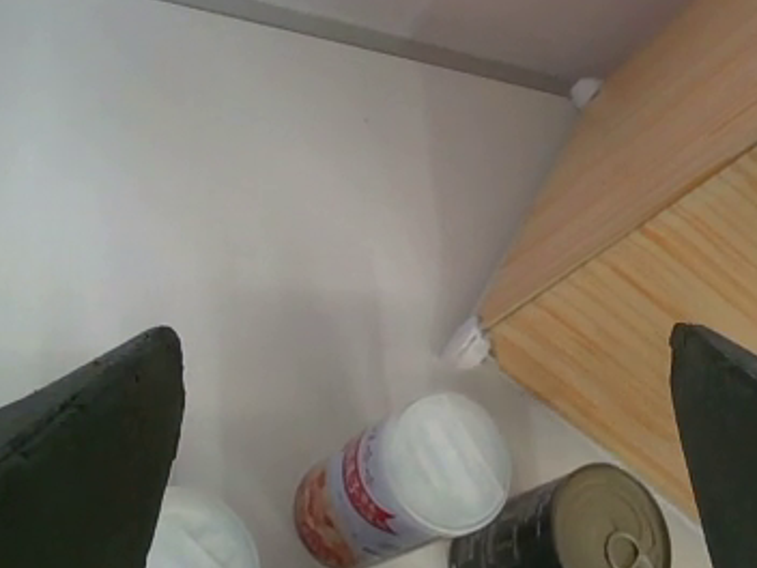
Where should a text box go to avoid covering the dark can located at column 575, row 547, left or right?
Left.
After rotating the image a quarter turn to the left, would the dark can located at column 575, row 547 sit below or above the white-lidded can located at column 422, row 476?
Above.
